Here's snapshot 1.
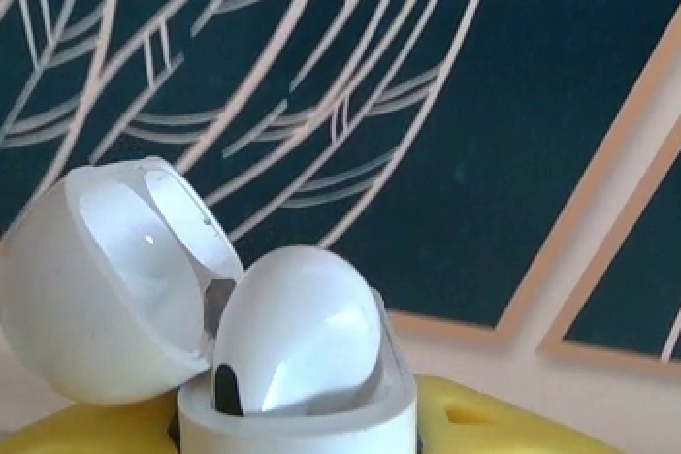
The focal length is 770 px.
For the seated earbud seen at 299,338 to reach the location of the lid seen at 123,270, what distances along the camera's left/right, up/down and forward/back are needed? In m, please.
left 0.016; up 0.005; forward 0.003
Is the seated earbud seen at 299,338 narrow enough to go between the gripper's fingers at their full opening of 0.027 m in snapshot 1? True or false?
true
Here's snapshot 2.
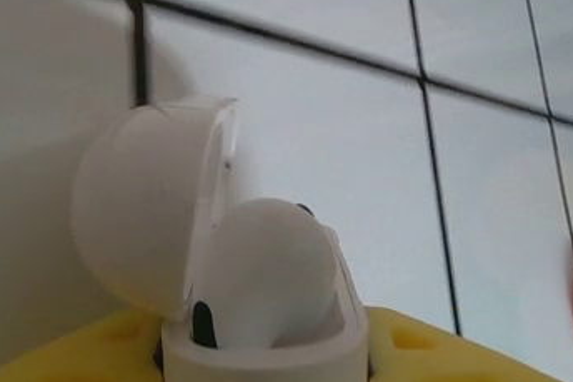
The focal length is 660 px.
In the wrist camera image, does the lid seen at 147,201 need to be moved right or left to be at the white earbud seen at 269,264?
right
